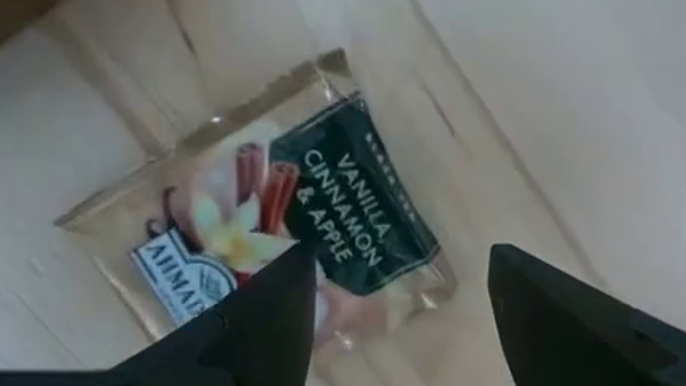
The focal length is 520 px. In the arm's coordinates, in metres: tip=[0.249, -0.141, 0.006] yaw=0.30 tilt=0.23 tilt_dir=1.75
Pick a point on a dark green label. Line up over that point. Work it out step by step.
Dark green label: at (349, 198)
Where the gripper would land: (395, 240)
Error right in the image: about -0.010 m
Error up in the image: about 0.011 m
Image right, in the arm's axes = (cos(yaw), sin(yaw)) = (cos(0.30), sin(0.30)) = (0.955, 0.296)
Image up, in the arm's axes = (-sin(yaw), cos(yaw)) = (-0.296, 0.955)
Move = error right * image right + error up * image up = -0.010 * (0.955, 0.296) + 0.011 * (-0.296, 0.955) = (-0.013, 0.008) m
New position = tip + move = (0.249, -0.141) + (-0.013, 0.008) = (0.236, -0.133) m
Distance to move = sqrt((-0.013)^2 + 0.008^2) = 0.015 m
Lined up before moving (within 0.02 m)? 0.015 < 0.02, so yes
